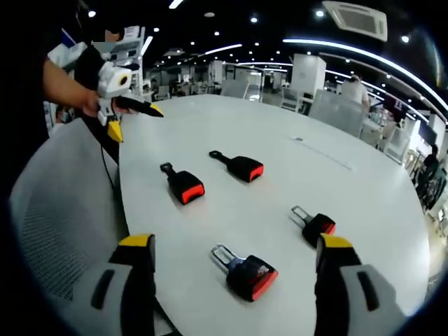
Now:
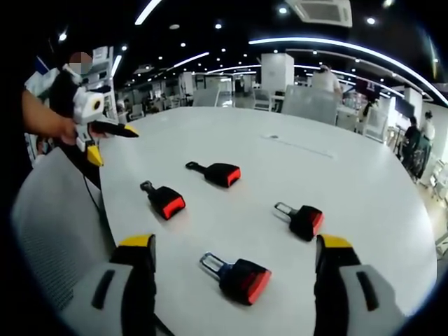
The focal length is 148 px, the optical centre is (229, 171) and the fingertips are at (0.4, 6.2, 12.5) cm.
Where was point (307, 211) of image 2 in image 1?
[321, 219]
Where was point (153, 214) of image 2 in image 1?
[171, 197]
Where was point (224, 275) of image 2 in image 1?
[233, 269]
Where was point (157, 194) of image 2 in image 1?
[177, 178]
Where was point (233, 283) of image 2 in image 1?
[240, 278]
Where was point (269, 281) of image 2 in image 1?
[275, 280]
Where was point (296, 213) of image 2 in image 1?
[311, 220]
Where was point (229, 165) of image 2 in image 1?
[254, 160]
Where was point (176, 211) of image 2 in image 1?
[194, 197]
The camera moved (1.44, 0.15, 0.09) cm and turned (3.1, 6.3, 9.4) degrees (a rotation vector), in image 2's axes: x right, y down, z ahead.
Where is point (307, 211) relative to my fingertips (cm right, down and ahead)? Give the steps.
In image 1: (321, 219)
Lens distortion: too large to triangulate
Estimated depth ≈ 20.4 cm
Right of the camera ≈ 12.3 cm
Down from the camera ≈ 6.2 cm
From the fingertips = (right, down, depth) − fingertips = (12.3, 6.2, 20.4) − (0.4, 6.2, 12.5) = (11.9, 0.0, 7.9) cm
Is that point where the fingertips would close? no
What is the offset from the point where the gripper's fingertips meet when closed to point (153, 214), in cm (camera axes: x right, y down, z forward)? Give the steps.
In image 1: (171, 197)
Lens distortion: too large to triangulate
Estimated depth ≈ 24.4 cm
Right of the camera ≈ -14.2 cm
Down from the camera ≈ 8.1 cm
From the fingertips = (right, down, depth) − fingertips = (-14.2, 8.1, 24.4) − (0.4, 6.2, 12.5) = (-14.6, 1.9, 11.9) cm
Is that point where the fingertips would close? no
